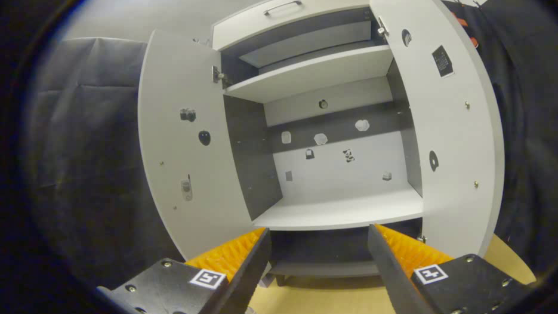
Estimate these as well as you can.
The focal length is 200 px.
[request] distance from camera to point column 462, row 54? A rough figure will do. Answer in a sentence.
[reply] The estimated depth of point column 462, row 54 from the camera is 9 centimeters.
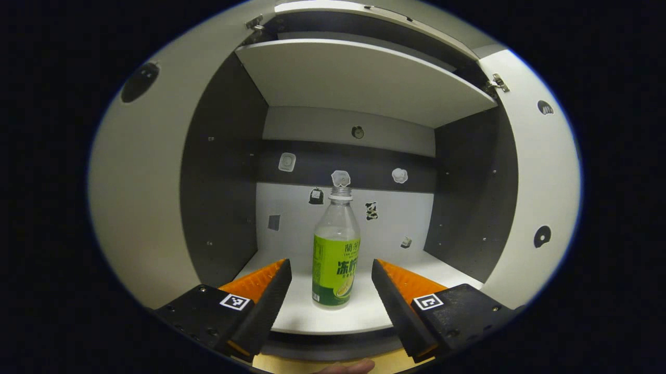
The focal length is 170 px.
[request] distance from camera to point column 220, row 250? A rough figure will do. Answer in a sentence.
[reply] The estimated depth of point column 220, row 250 from the camera is 20 centimeters.
